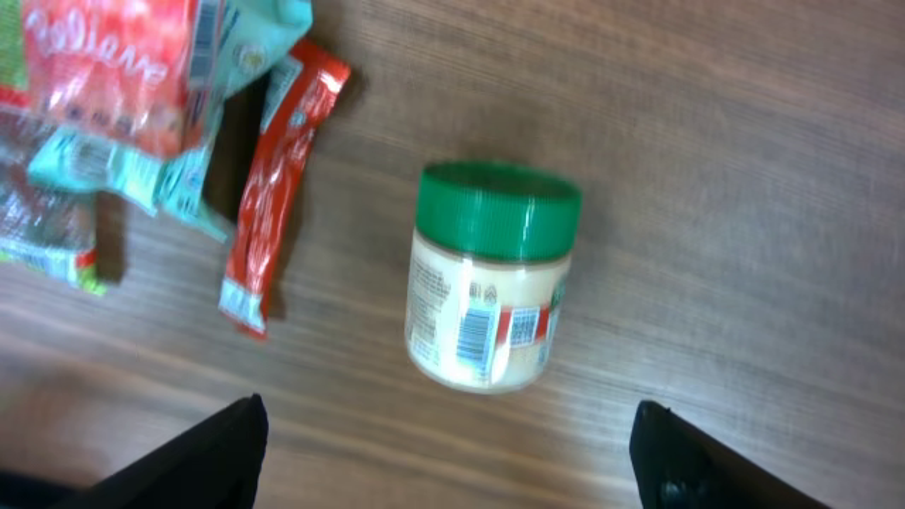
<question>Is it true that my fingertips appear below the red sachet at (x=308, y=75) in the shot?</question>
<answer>Yep.</answer>
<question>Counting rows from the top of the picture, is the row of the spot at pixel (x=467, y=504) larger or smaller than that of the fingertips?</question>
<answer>The row number is larger for the spot at pixel (x=467, y=504).</answer>
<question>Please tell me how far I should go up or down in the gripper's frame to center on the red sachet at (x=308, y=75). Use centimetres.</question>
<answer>Estimate: 5.9 centimetres up.</answer>
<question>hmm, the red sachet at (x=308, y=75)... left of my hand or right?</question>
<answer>Left, I think.</answer>
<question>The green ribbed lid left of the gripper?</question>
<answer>nope</answer>
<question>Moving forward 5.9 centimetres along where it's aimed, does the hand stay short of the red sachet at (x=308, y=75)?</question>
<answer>yep</answer>
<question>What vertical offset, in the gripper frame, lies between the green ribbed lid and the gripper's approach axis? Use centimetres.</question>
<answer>You need 1.9 centimetres up.</answer>
